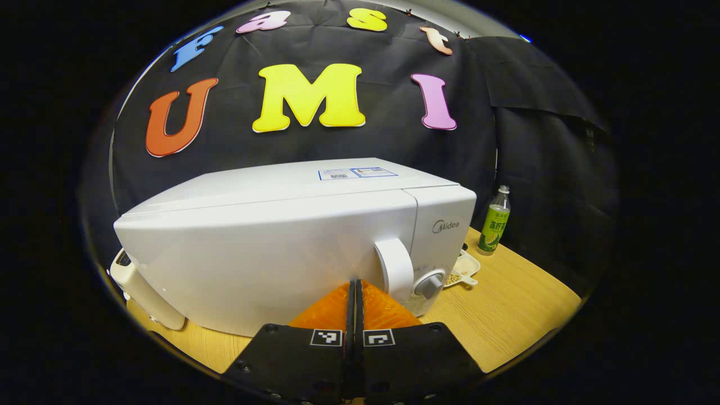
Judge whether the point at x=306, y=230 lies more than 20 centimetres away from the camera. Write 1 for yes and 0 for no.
0
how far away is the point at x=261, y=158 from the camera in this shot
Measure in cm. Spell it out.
Forty-six centimetres.
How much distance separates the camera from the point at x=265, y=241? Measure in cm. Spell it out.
Ten centimetres.
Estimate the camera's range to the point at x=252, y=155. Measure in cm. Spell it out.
Forty-five centimetres.
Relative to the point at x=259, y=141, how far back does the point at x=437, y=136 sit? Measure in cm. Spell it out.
Sixteen centimetres.
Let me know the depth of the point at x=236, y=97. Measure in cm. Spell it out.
Thirty-six centimetres.
